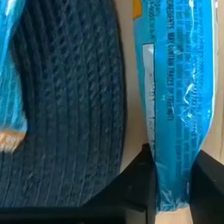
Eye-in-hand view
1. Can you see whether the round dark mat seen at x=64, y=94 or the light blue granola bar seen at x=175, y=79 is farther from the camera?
The round dark mat
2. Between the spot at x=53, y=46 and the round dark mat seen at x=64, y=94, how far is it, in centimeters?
2 cm
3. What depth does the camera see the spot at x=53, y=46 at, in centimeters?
11 cm
